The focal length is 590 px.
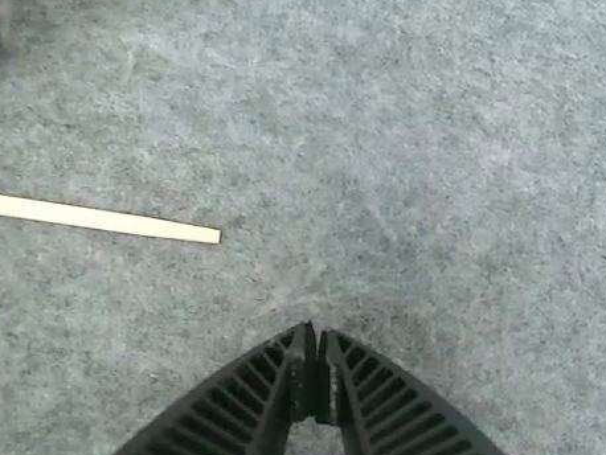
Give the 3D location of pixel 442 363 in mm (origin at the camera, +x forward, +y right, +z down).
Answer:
(191, 45, 44)

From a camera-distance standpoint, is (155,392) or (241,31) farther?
(241,31)

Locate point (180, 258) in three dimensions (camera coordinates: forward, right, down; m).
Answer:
(0.184, -0.037, 0.009)

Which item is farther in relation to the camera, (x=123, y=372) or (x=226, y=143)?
(x=226, y=143)

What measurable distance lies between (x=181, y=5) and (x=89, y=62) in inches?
1.62

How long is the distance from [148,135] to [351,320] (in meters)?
0.088

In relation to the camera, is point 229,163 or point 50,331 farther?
point 229,163

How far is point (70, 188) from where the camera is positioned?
185 mm

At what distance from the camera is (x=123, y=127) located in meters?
0.196

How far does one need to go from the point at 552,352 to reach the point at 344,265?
8.1 cm

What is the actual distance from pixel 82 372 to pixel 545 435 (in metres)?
0.144

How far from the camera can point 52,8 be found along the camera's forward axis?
8.14 inches

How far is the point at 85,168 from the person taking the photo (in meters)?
0.188

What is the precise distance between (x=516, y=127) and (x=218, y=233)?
132mm

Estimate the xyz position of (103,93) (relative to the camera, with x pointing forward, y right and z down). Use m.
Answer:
(0.199, -0.064, -0.043)

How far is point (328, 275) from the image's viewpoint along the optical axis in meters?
0.193

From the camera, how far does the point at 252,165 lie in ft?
0.661

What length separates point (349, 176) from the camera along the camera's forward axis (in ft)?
0.685

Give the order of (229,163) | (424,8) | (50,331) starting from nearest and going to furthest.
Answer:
(50,331)
(229,163)
(424,8)

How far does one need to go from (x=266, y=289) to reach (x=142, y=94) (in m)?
0.077

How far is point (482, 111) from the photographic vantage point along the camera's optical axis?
0.783ft

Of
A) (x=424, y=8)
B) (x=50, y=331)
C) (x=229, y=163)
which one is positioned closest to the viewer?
(x=50, y=331)

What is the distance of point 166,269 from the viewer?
182mm
